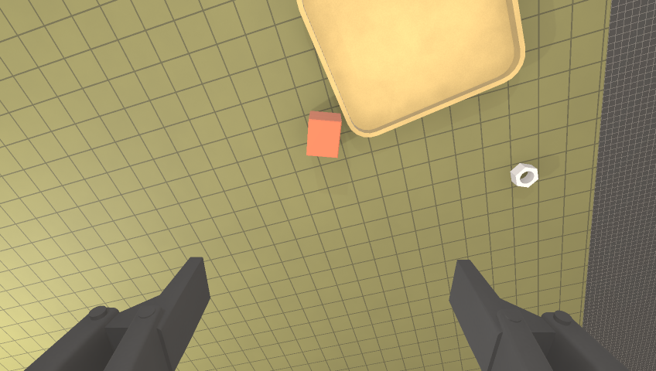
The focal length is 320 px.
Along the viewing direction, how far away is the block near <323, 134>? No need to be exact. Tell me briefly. Around 26 centimetres.
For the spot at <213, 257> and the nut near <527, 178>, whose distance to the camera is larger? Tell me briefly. It's the spot at <213, 257>.
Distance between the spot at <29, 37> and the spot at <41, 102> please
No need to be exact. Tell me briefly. Estimated: 5 centimetres.
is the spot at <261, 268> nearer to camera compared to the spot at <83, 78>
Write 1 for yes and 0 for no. 0
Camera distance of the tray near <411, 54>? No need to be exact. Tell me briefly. Roughly 26 centimetres.
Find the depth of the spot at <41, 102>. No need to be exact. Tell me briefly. About 28 centimetres.
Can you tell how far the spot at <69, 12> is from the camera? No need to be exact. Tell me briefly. Around 25 centimetres.
